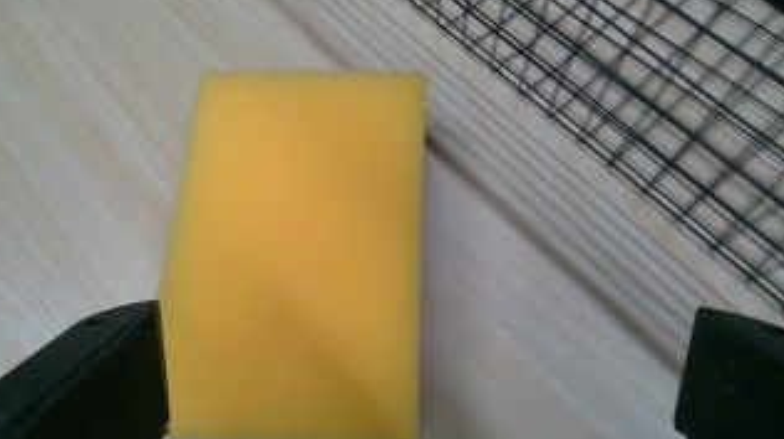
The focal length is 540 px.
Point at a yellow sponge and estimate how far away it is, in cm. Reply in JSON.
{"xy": [289, 293], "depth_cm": 14.1}
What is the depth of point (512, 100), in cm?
18.7
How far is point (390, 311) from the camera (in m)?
0.137
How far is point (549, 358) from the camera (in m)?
0.161
